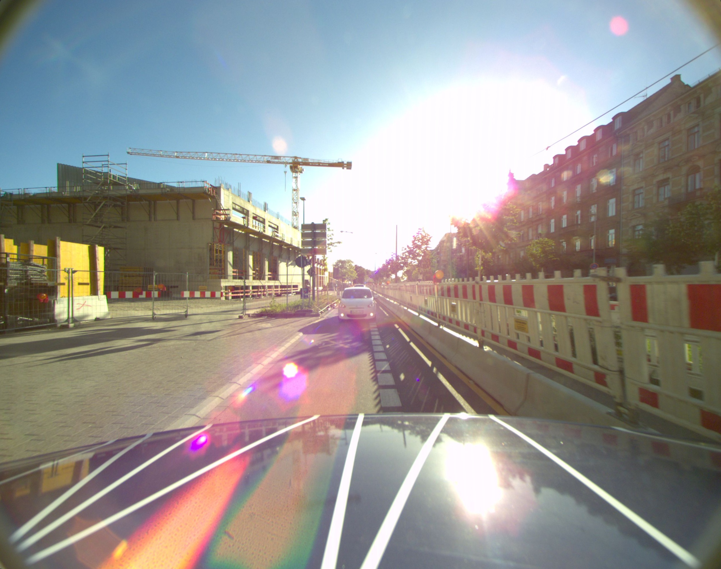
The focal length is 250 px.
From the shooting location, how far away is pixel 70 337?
7.74 metres

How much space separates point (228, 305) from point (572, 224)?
44168 millimetres

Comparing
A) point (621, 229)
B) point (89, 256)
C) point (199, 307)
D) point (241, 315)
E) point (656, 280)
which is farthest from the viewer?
point (621, 229)

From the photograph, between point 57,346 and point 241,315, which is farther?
point 241,315

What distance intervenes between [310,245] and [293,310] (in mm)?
6002

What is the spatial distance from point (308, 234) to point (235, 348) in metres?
12.1

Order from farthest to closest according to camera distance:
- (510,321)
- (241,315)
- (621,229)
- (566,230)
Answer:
(566,230) → (621,229) → (241,315) → (510,321)

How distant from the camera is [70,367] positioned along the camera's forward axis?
5.07 m

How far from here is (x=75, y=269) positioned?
31.1 ft

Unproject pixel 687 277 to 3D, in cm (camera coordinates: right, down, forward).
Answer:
(2973, -85, 2309)

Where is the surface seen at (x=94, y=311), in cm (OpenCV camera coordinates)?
(-1064, 98, 1008)

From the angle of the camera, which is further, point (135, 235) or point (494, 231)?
point (135, 235)

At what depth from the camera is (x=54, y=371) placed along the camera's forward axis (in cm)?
479

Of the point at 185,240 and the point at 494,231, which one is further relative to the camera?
the point at 185,240

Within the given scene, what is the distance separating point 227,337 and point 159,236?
975 inches

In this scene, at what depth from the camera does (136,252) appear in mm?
25915

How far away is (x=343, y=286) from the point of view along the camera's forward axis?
113ft

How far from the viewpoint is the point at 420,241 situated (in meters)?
20.8

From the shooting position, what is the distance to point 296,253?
44.3 meters

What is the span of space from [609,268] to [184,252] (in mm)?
48257

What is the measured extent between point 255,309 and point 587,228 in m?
41.2

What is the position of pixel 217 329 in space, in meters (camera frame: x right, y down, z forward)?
(-5.28, 1.56, 9.26)

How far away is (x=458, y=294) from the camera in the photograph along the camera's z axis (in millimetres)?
4657
